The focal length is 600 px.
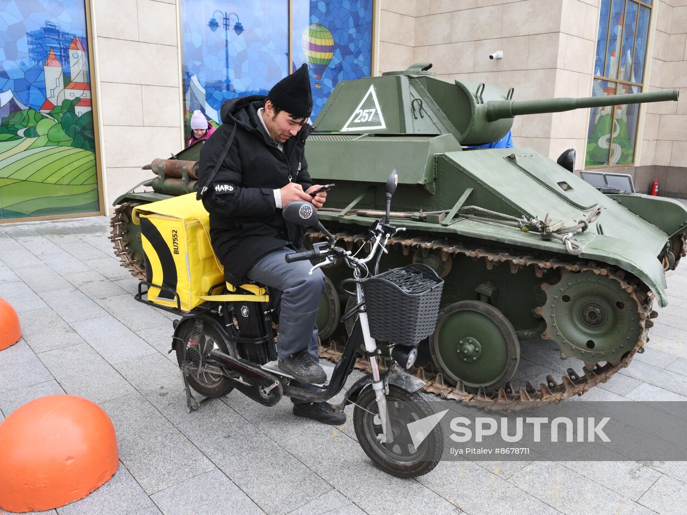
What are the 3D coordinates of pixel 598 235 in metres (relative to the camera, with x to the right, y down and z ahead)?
(1.86, -0.16, 4.37)

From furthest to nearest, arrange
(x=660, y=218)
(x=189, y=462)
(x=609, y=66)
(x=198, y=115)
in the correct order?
1. (x=609, y=66)
2. (x=198, y=115)
3. (x=660, y=218)
4. (x=189, y=462)

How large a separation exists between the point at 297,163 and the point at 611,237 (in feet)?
7.64

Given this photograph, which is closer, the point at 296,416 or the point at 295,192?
the point at 295,192

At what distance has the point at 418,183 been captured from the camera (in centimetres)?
482

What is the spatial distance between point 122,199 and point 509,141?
499 centimetres

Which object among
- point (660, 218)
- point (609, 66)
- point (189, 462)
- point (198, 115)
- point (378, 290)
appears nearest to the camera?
point (378, 290)

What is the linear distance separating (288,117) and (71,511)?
2.42 metres

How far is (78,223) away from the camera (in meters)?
11.4

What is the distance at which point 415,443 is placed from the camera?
11.0 ft

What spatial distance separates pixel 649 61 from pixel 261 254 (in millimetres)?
18295

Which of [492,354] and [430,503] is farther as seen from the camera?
[492,354]

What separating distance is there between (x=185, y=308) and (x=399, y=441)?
162 cm

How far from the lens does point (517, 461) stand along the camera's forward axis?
12.2 feet

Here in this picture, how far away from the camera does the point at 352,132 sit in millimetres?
6023

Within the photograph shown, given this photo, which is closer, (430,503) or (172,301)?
(430,503)

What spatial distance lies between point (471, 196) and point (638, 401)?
80.2 inches

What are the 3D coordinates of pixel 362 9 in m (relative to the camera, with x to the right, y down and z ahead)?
(0.49, -6.38, 15.52)

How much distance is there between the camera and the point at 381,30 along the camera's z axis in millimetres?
15957

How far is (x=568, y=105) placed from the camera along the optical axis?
5839 millimetres

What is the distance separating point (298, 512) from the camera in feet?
10.4

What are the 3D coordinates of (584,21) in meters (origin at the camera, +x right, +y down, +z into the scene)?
(5.92, -5.80, 14.69)

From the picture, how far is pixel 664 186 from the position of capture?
759 inches
